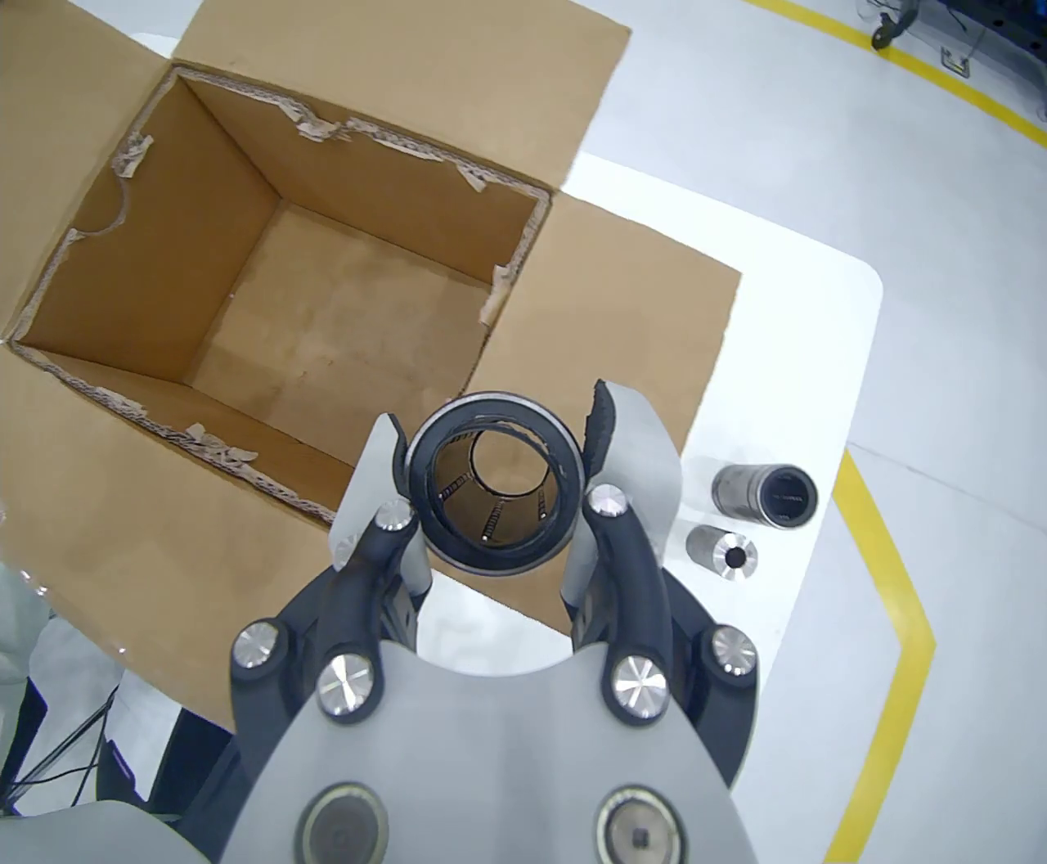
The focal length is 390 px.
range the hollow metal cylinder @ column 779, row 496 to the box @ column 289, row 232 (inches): 21.1
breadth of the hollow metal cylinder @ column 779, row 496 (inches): 1.8
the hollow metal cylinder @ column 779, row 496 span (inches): 3.2
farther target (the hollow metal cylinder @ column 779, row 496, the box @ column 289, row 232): box
